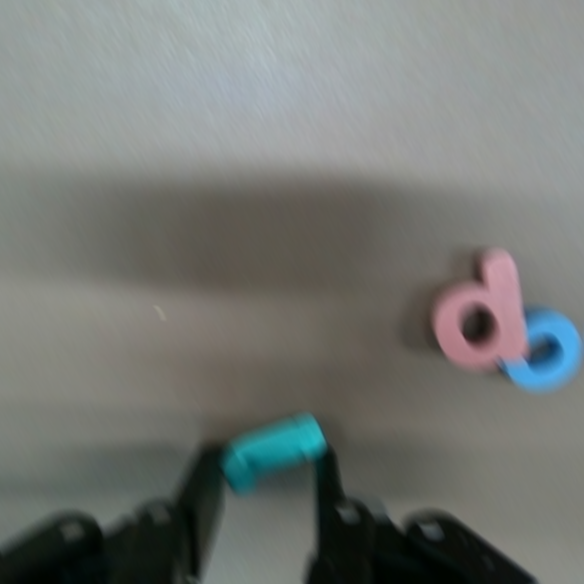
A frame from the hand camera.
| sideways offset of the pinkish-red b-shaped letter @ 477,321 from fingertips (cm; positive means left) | -6.6 |
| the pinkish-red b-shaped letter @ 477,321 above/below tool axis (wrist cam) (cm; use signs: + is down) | -5.6 |
